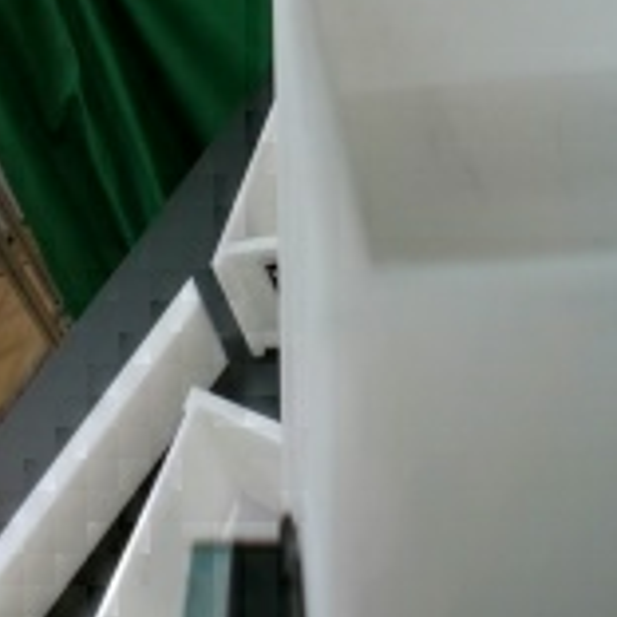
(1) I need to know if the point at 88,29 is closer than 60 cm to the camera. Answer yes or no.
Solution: no
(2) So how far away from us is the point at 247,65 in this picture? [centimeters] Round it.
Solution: 106 cm
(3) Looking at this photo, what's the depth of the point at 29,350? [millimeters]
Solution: 2400 mm
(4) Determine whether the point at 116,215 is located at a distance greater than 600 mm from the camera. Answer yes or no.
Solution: yes
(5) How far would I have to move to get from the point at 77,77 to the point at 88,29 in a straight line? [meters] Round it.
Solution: 0.05 m
